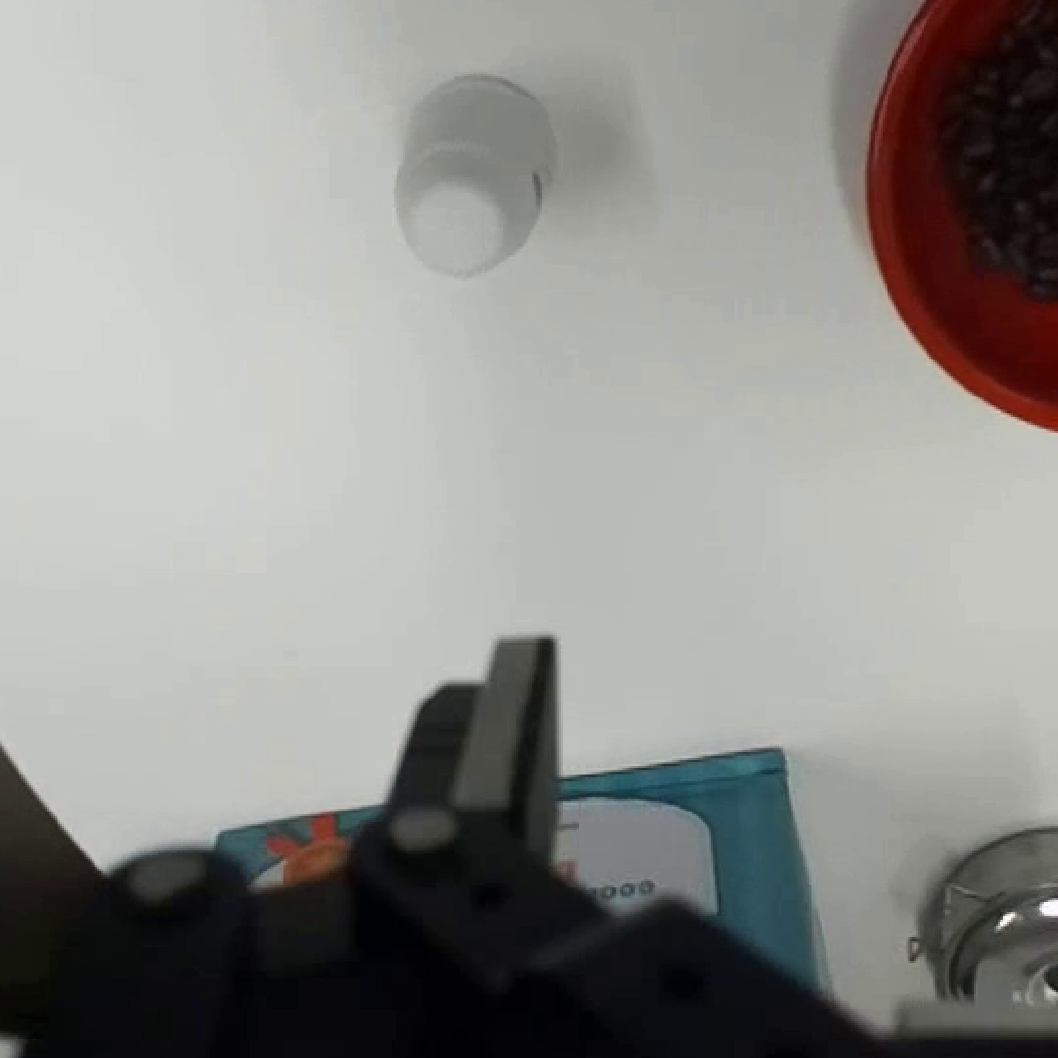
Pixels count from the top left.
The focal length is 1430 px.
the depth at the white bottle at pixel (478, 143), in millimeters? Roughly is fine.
376
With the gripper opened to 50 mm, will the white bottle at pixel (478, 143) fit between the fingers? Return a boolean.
true
